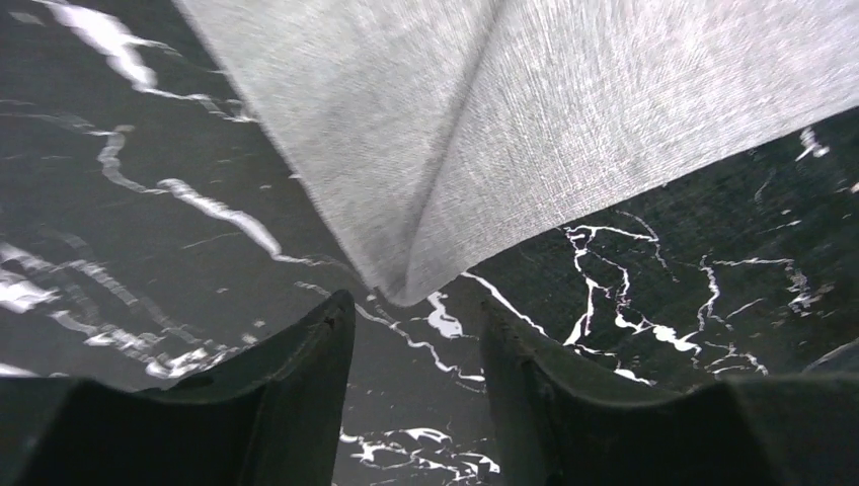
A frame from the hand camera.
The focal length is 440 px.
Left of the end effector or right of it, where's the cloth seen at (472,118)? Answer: Right.
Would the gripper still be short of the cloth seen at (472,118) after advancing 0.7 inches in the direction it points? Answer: Yes.
